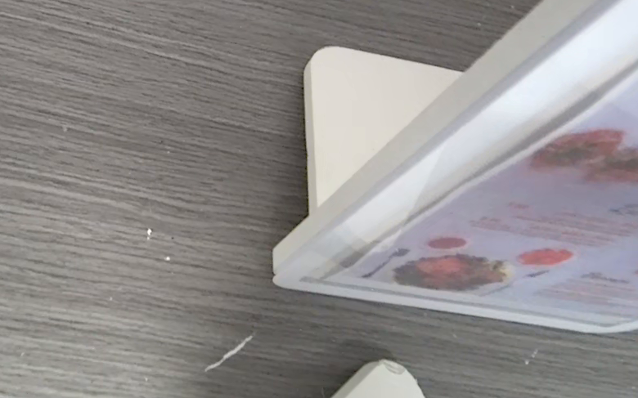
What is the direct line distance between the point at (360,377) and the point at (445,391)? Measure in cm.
4.5 centimetres
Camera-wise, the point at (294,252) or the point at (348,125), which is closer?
the point at (294,252)
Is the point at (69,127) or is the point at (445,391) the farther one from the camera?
the point at (445,391)
